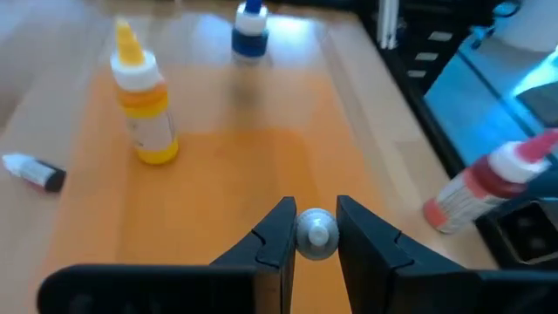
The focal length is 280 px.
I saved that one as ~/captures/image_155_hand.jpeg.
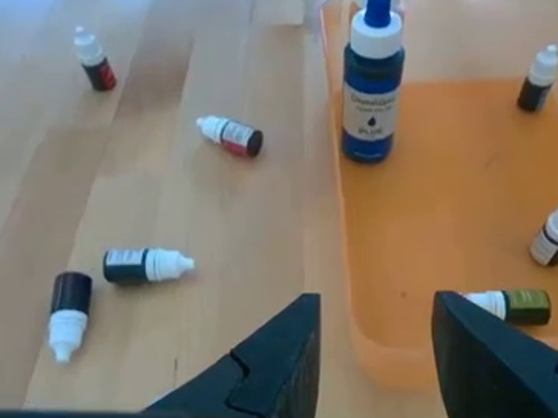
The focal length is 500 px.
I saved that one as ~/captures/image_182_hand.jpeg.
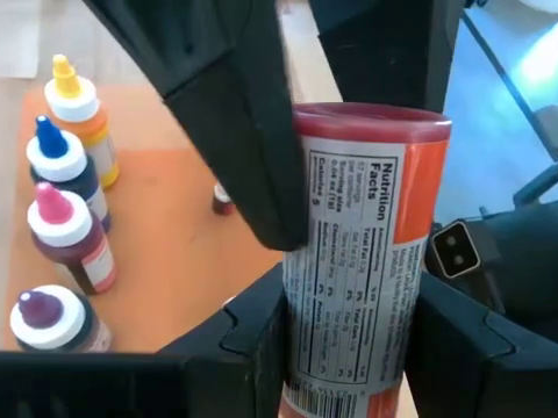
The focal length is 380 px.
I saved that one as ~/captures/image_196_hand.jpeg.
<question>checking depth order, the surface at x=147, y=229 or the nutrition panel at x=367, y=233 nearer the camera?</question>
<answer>nutrition panel at x=367, y=233</answer>
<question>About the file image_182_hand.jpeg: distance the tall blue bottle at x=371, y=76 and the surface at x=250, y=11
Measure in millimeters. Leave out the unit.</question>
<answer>227</answer>
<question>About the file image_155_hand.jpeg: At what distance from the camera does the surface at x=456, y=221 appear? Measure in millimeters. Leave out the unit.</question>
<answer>241</answer>
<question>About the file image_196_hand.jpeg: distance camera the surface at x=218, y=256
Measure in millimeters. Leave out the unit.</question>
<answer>312</answer>
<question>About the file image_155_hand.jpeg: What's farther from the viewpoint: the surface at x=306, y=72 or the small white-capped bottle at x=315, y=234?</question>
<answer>surface at x=306, y=72</answer>
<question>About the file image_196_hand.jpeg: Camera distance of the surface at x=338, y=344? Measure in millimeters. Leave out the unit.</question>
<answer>79</answer>
